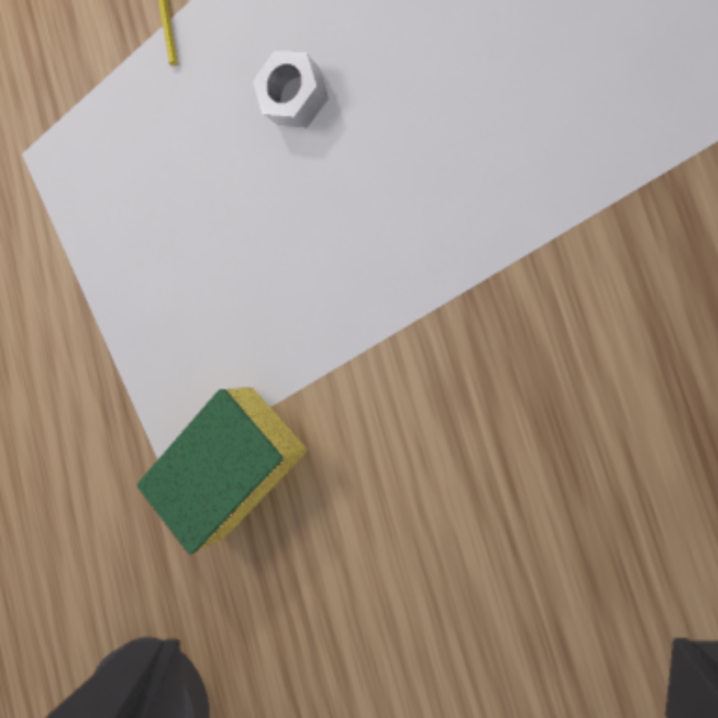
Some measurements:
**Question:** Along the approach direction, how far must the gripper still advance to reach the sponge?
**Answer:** about 27.3 cm

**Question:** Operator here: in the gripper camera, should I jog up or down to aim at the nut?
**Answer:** up

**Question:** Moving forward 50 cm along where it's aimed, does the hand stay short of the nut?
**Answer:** no

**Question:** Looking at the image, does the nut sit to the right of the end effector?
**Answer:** no

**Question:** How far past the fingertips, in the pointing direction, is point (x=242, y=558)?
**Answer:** about 29.9 cm

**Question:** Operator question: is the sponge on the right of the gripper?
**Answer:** no

